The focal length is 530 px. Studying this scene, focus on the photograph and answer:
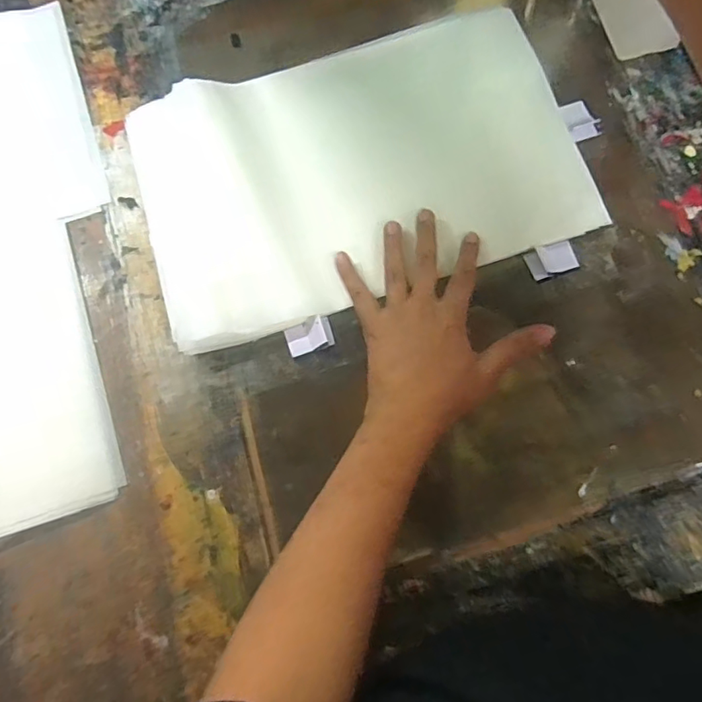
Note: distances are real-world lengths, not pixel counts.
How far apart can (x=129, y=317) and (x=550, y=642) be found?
1.411ft

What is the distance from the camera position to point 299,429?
46.0 centimetres

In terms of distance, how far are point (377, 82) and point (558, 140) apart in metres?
0.178

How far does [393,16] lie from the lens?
0.545 meters

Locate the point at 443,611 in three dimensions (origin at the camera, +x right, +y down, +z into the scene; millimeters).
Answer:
(70, 198, 412)

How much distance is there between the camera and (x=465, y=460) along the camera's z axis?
577 millimetres

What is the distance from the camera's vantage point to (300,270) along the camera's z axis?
1.520 ft

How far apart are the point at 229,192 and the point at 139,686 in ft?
1.325

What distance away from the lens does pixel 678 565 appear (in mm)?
412

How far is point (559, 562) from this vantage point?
0.419 metres

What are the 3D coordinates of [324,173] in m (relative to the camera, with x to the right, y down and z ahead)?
(-0.025, -0.164, 0.480)

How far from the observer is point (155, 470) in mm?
450

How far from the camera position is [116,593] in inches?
17.10

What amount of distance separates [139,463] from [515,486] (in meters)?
0.360

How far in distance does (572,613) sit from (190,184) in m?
0.468

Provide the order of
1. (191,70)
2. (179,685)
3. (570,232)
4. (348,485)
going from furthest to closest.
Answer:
(191,70)
(570,232)
(179,685)
(348,485)

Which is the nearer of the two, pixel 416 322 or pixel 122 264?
pixel 416 322

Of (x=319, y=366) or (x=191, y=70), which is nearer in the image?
(x=319, y=366)

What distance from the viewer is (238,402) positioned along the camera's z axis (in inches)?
18.01

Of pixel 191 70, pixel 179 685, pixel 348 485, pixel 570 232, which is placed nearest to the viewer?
pixel 348 485

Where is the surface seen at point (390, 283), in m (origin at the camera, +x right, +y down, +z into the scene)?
(0.034, -0.058, 0.447)

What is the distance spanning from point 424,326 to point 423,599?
0.212 metres

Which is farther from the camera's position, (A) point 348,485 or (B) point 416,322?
(B) point 416,322
